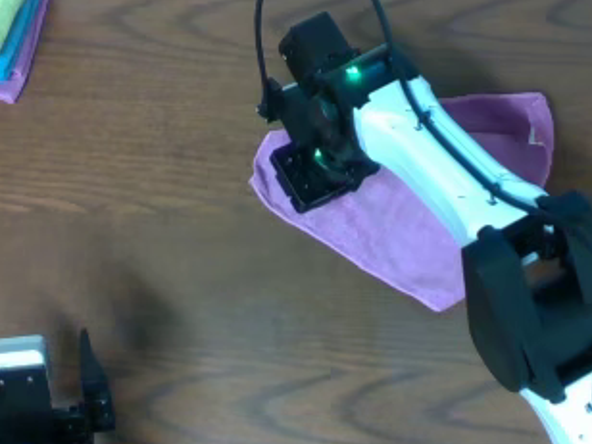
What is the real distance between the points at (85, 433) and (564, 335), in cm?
38.9
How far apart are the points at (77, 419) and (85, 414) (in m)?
0.008
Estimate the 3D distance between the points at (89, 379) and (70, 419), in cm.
3.6
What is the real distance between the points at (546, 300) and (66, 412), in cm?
38.0
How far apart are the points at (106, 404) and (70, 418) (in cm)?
3.9
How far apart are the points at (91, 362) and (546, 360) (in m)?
0.373
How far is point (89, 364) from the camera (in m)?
0.731
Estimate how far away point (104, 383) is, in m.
0.713
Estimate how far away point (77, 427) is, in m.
0.708
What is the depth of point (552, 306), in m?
0.605
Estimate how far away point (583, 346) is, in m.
0.606
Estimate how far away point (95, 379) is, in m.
0.714
